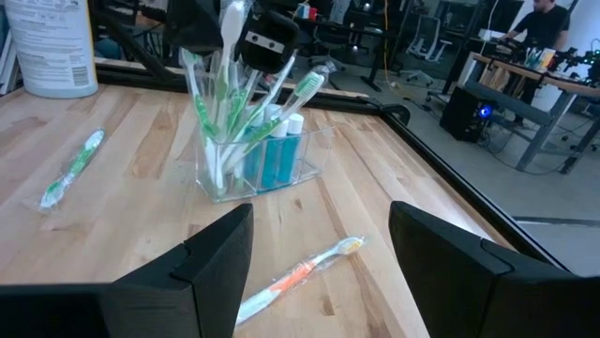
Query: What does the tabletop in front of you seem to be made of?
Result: It seems to be made of wood.
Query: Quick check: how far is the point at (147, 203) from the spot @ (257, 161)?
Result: ~13.1cm
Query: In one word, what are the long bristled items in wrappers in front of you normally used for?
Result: Brushing
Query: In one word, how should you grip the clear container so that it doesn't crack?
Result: Gently
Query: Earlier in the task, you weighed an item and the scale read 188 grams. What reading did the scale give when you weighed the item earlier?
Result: The scale read 188 grams.
